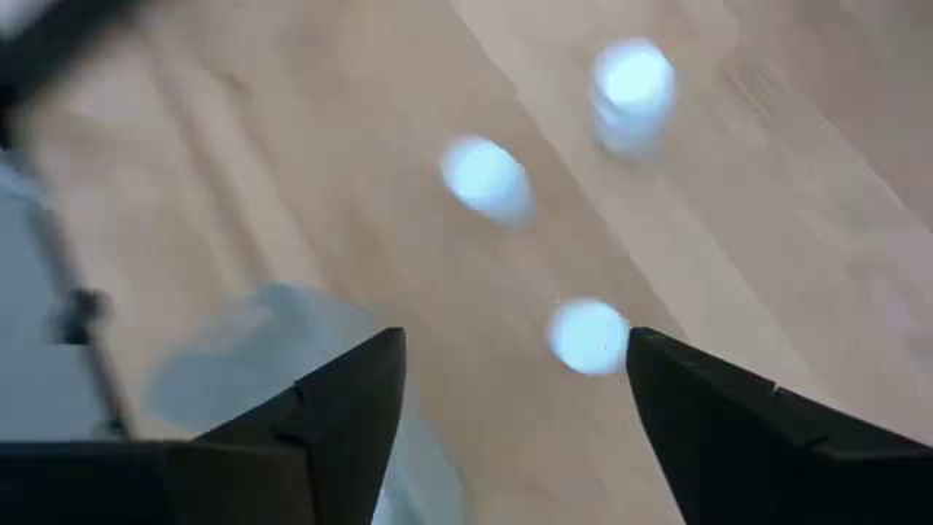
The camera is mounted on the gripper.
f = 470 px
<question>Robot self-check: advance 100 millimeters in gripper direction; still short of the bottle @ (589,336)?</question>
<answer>yes</answer>
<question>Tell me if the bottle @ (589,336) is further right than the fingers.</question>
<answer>yes</answer>
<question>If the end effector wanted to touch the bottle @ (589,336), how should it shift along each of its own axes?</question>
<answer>right: 52 millimeters, down: 65 millimeters and forward: 121 millimeters</answer>
